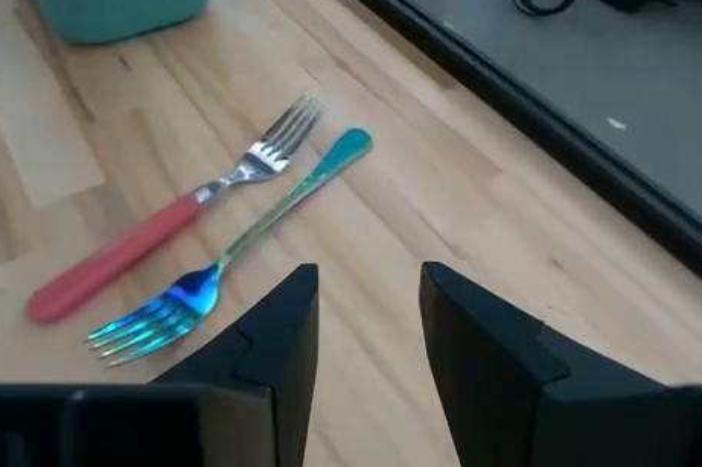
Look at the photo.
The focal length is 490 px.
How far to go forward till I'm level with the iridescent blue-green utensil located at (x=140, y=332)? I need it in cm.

10 cm

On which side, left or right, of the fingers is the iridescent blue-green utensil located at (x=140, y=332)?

left

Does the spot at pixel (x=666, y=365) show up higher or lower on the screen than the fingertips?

lower

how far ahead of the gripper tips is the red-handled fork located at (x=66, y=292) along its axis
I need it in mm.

111 mm

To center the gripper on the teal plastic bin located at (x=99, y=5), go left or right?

left

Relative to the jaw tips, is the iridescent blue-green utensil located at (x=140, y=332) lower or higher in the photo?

lower

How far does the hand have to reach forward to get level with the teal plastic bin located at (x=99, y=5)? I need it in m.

0.27 m

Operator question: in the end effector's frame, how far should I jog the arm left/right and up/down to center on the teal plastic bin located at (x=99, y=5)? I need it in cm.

left 17 cm; up 6 cm

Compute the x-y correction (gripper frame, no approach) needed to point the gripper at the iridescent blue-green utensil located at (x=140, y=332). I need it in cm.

left 10 cm; down 9 cm

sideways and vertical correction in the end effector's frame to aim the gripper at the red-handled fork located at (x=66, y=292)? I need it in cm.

left 14 cm; down 7 cm

